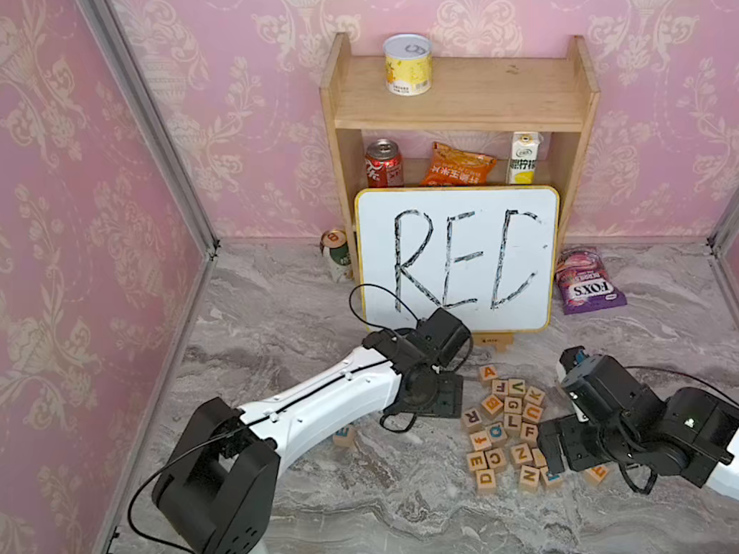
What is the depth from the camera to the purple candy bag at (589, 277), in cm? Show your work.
Actual size ≈ 15.2 cm
Edges: (582, 244), (596, 310)
Apparent size = sqrt((596 - 582)^2 + (310 - 244)^2) = 67 px
Focal length ≈ 530 px
Distance = focal length * actual size / apparent size = 530 * 15.2 / 67 = 120.2 cm
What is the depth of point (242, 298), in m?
1.131
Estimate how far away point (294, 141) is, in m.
1.059
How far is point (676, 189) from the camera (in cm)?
115.2
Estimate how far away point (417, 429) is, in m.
0.945
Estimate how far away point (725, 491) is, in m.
0.496
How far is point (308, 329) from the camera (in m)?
1.079
